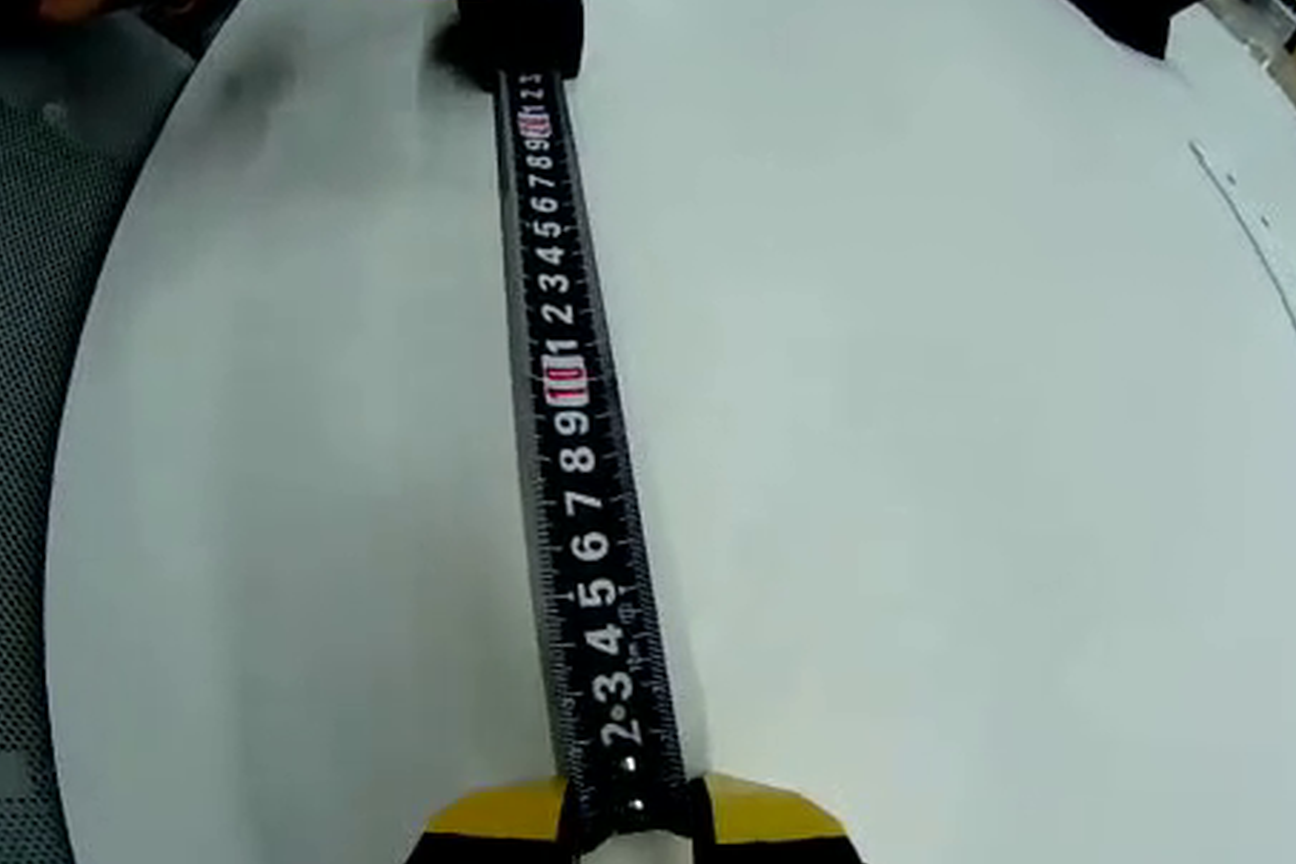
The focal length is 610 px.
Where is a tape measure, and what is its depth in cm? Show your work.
Pixel: (590, 576)
Endpoints: (521, 466), (628, 447)
Apparent size = √((628 − 521)² + (466 − 447)²) = 109 px
True size ≈ 2.4 cm
Depth = focal length × true size / apparent size = 610 × 2.4 / 109 = 13.4 cm
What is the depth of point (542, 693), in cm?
13.0
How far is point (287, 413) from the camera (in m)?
0.153
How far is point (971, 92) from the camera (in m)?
0.187
